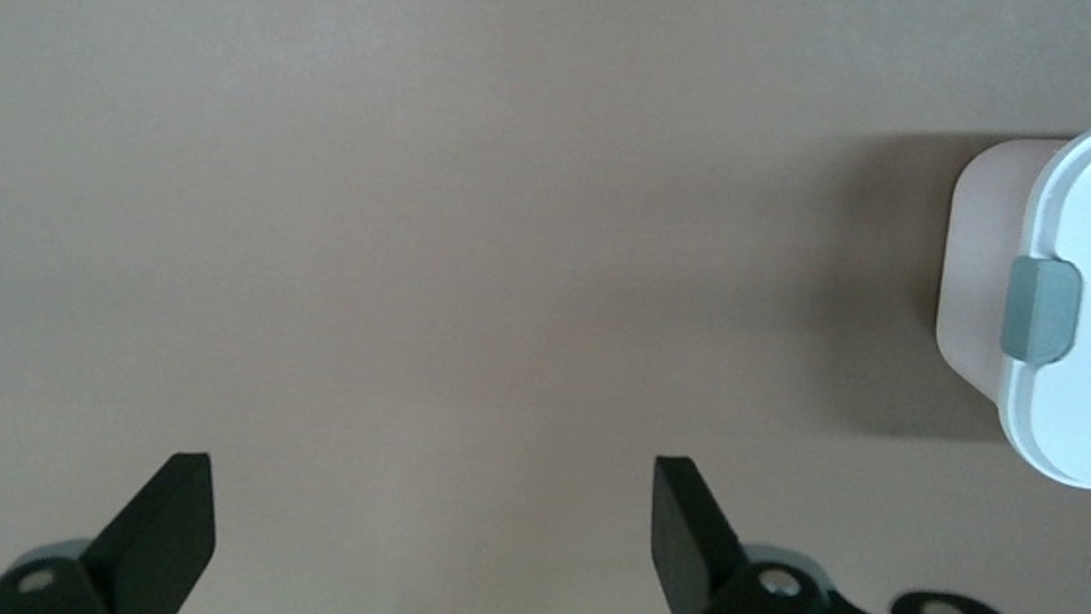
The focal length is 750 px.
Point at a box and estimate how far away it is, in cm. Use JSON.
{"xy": [1047, 323], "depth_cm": 45.3}
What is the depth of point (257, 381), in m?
0.66
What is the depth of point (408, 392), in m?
0.66
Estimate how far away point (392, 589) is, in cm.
68.6
